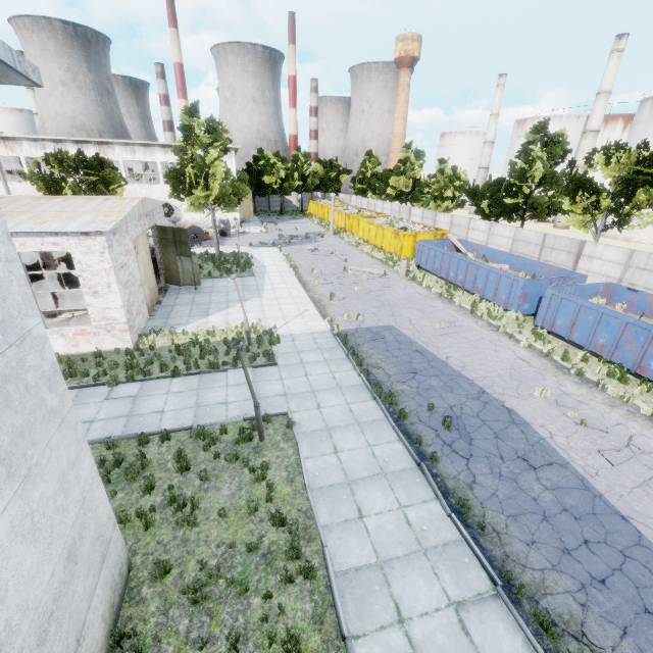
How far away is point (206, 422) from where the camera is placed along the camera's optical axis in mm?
10219

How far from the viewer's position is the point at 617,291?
56.9 ft

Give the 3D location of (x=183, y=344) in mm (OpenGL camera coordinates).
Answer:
(-6161, -767, -14031)

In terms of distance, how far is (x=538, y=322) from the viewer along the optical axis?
1723 cm

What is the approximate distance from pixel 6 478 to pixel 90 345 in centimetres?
1248

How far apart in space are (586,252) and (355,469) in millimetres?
22321

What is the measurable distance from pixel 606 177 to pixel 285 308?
24289 millimetres

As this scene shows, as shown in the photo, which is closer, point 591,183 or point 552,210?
point 591,183

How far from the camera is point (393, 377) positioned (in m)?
12.9

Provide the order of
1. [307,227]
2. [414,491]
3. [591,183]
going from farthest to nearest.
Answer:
1. [307,227]
2. [591,183]
3. [414,491]

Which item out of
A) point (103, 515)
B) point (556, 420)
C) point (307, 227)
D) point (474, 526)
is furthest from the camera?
point (307, 227)

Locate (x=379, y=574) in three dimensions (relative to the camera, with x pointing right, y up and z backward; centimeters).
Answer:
(104, -492, -646)

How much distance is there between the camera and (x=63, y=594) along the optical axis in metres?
4.21

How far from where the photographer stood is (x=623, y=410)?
37.3 ft

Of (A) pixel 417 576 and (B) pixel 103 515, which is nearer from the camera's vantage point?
(B) pixel 103 515

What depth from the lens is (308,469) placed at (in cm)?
870

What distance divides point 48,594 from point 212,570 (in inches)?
126

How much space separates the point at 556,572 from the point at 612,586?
3.26ft

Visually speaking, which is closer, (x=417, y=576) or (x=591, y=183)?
(x=417, y=576)

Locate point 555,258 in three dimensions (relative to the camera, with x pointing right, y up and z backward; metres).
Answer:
(16.40, 4.86, -23.38)

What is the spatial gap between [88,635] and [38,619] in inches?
59.1

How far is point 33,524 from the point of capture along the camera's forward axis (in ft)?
12.3

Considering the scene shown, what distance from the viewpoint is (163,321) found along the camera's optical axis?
16.9m
